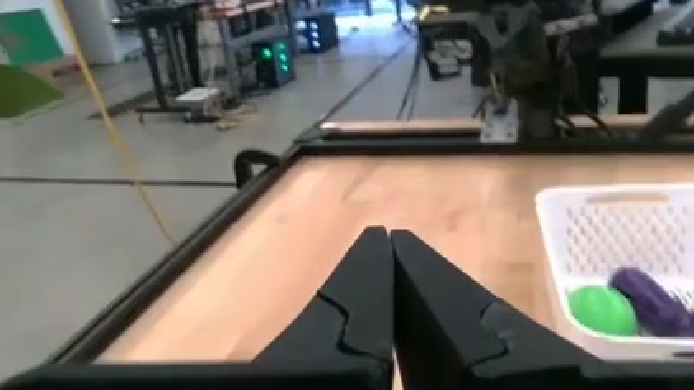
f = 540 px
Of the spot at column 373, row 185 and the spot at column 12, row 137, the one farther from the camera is the spot at column 12, row 137.
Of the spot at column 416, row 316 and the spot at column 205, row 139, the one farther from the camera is the spot at column 205, row 139.
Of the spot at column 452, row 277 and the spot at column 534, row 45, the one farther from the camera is the spot at column 534, row 45.
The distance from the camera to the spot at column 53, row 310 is 1972 mm.
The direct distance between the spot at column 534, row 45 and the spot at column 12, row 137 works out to 4879 mm.
